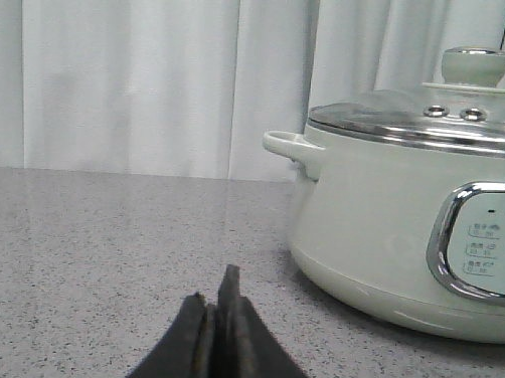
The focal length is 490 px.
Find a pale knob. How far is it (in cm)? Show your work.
Location: (473, 65)
Opposite edges: (473, 85), (476, 47)
Size in pixels = √((476 - 473)² + (85 - 47)²) = 38 px
Real size ≈ 2.7 cm
Distance = focal length × real size / size in pixels = 490 × 2.7 / 38 = 34.8 cm
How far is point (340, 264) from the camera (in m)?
0.345
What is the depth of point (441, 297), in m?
0.307
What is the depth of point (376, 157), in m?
0.316
